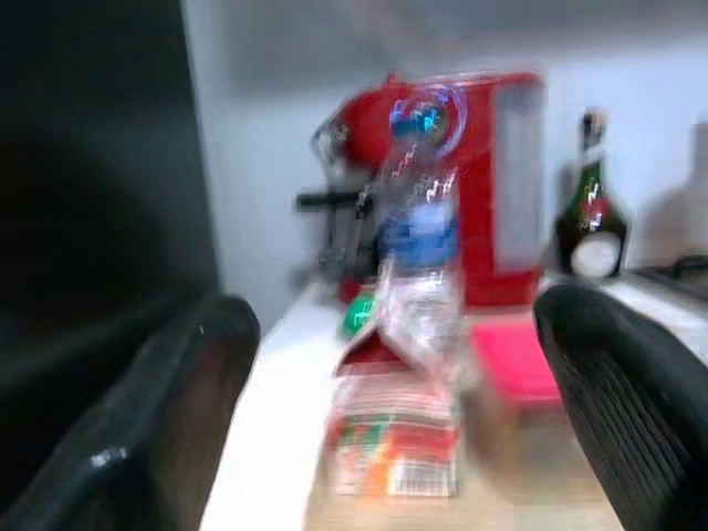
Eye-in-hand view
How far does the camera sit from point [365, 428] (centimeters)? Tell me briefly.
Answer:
The camera is separated from point [365, 428] by 23.3 cm.
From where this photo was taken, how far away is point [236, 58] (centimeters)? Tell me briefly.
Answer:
The camera is separated from point [236, 58] by 80.5 cm.
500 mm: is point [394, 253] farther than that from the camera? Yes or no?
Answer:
no
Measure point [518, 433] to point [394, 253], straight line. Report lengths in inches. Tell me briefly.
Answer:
The segment joining point [518, 433] and point [394, 253] has a length of 5.6 in.
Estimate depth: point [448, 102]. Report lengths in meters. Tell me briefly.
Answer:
The distance between the lens and point [448, 102] is 0.514 m.
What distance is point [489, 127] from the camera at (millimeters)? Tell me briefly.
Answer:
Relative to the camera, point [489, 127] sits at a depth of 513 mm.
